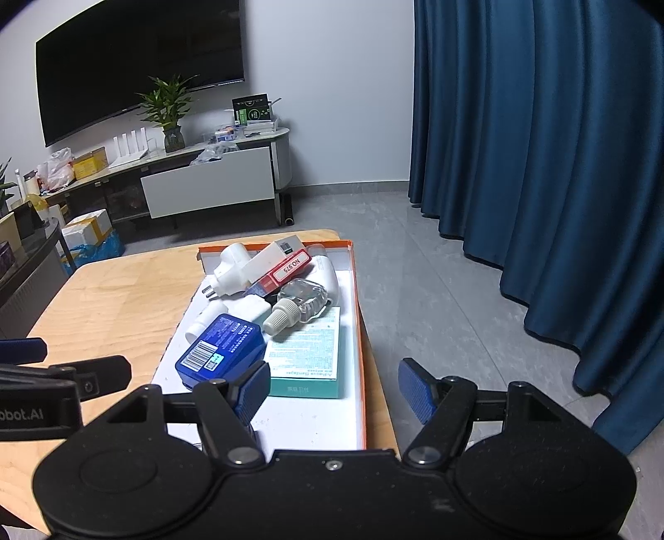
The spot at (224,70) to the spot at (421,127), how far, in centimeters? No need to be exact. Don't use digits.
One hundred four centimetres
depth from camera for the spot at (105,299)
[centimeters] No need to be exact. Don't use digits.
Forty-one centimetres
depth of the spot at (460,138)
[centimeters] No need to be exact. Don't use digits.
One hundred five centimetres
